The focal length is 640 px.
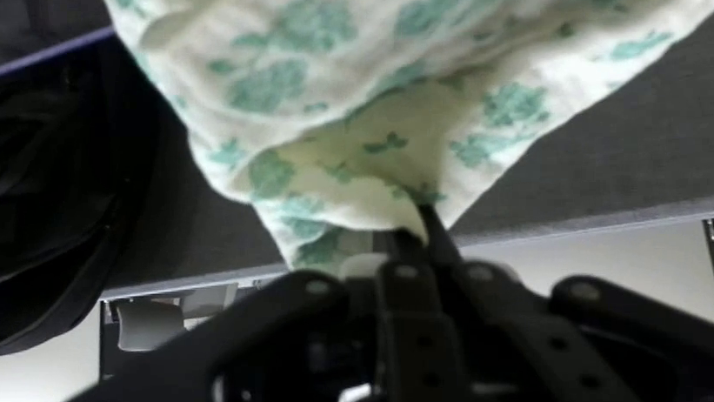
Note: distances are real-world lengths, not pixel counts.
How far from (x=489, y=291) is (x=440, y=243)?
0.024 meters

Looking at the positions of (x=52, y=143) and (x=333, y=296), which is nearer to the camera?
(x=333, y=296)

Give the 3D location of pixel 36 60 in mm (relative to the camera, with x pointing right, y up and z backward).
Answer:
(-309, 135, -583)

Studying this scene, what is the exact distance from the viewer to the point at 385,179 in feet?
0.534

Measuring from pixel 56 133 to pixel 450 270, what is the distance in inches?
19.75

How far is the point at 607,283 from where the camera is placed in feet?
0.425

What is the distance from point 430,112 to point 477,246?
0.337m

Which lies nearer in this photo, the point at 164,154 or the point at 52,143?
the point at 52,143

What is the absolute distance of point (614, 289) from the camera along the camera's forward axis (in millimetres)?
128

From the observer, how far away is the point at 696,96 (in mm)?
422

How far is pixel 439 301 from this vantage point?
0.418ft

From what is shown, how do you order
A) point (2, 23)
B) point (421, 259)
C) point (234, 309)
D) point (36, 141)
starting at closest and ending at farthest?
point (234, 309) → point (421, 259) → point (36, 141) → point (2, 23)

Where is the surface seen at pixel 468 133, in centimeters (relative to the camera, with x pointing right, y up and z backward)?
(2.8, 1.7, -16.3)

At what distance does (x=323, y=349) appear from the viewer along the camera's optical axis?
0.401 feet

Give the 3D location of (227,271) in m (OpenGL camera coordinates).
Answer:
(-0.121, -0.065, -0.589)

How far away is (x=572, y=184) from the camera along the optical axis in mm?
449

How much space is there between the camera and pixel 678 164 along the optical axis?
16.50 inches

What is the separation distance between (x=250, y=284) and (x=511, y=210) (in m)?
0.263

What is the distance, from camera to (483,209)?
47.8 centimetres

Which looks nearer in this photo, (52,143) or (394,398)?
(394,398)

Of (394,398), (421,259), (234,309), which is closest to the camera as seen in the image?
(394,398)

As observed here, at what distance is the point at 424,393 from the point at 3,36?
0.653m

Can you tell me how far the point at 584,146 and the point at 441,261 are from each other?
342mm
